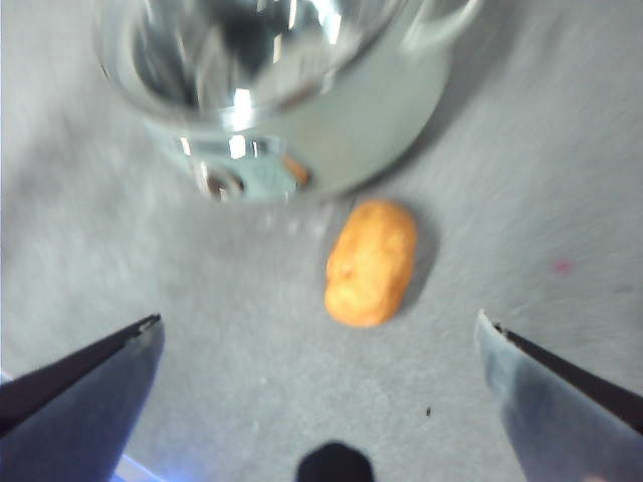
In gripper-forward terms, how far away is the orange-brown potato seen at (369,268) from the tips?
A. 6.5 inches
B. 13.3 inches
A.
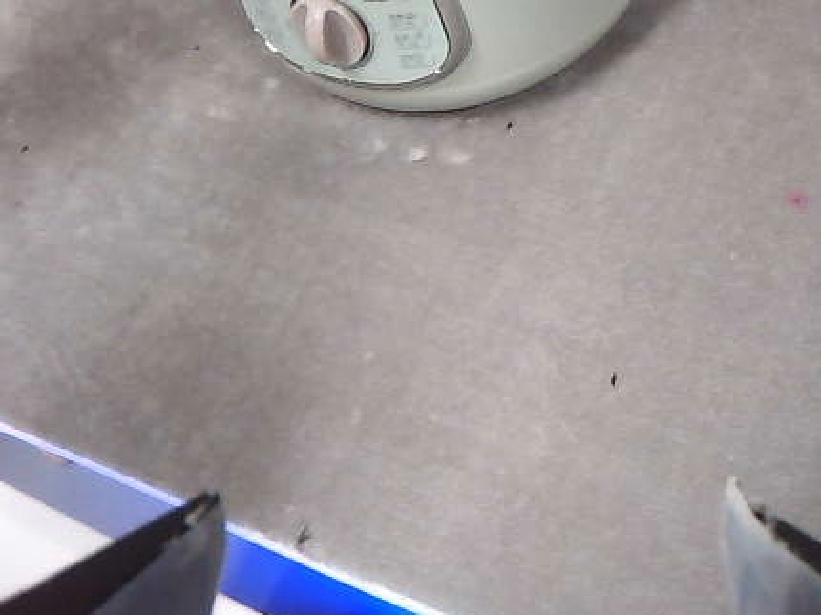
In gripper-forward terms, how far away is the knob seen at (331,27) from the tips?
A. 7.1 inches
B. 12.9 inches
B.
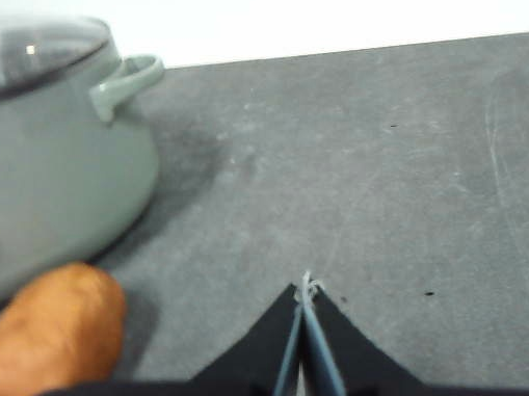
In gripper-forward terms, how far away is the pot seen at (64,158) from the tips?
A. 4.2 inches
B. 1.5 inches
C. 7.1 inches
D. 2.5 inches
C.
